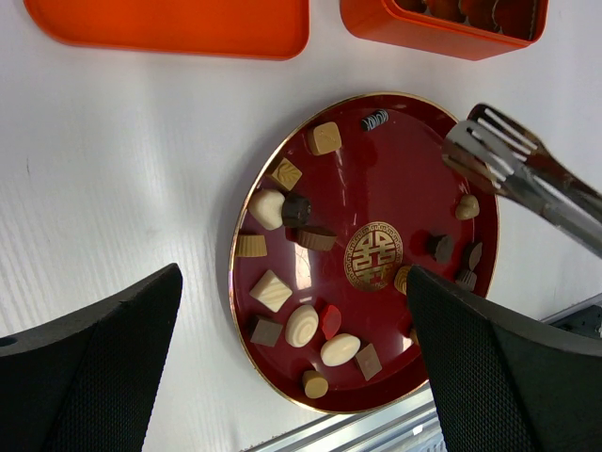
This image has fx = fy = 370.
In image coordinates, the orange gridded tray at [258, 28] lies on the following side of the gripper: left.
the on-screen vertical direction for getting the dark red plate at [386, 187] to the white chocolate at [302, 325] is down
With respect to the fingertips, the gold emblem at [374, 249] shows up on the right side of the frame.
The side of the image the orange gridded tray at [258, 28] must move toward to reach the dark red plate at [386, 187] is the right.
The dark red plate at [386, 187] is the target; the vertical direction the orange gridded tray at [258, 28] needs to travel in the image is down.
